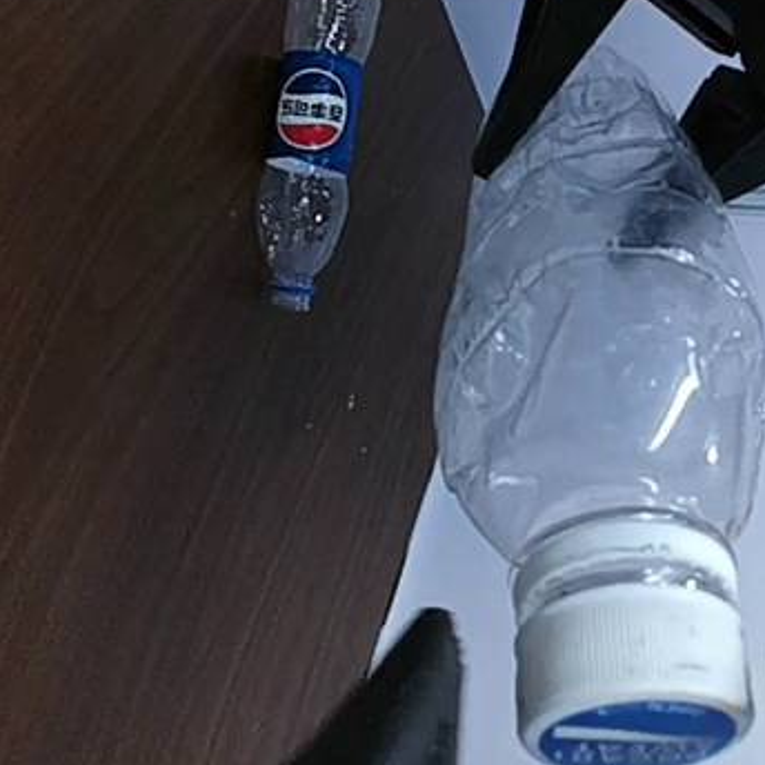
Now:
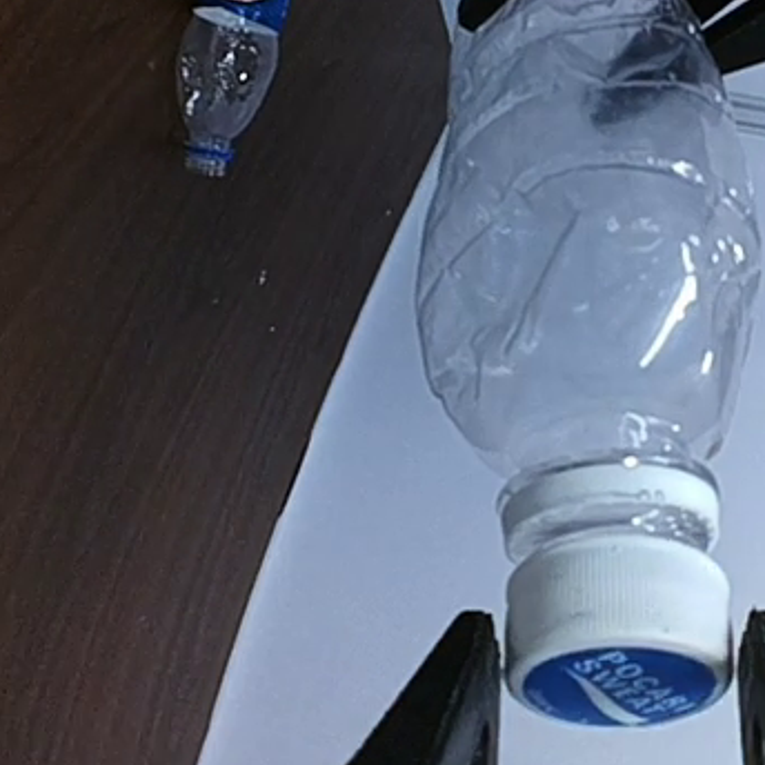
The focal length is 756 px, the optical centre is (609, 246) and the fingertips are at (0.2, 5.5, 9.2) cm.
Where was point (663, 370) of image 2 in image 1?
[668, 438]
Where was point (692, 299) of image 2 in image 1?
[692, 373]
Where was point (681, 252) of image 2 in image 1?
[680, 335]
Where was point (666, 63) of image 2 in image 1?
[658, 175]
